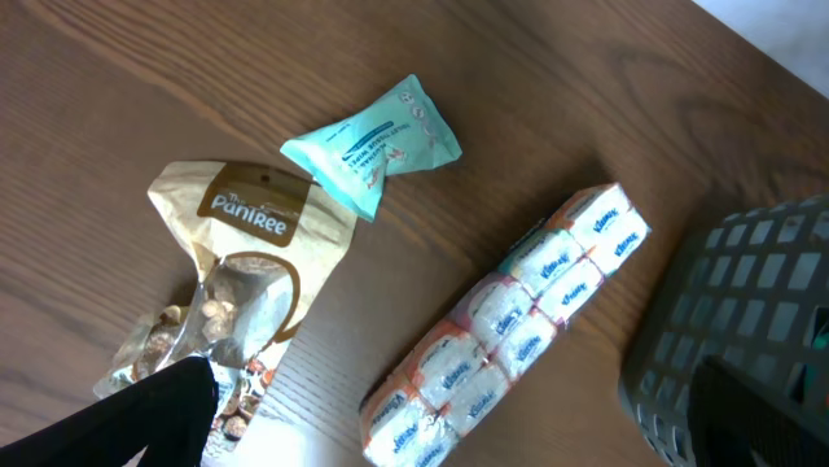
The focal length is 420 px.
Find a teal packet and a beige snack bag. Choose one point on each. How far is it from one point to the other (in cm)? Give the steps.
Teal packet: pixel (395, 140), depth: about 32.6 cm
Beige snack bag: pixel (261, 227), depth: about 31.0 cm
Gap in the image plane: about 12.0 cm
Depth gap = 32.6 - 31.0 = 1.6 cm
Total distance = sqrt(gap in the image plane^2 + depth gap^2) = sqrt(12.0^2 + 1.6^2) = 12.1 cm
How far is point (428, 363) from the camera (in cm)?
30.4
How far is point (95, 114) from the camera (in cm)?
33.4
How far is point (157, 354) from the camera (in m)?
0.28
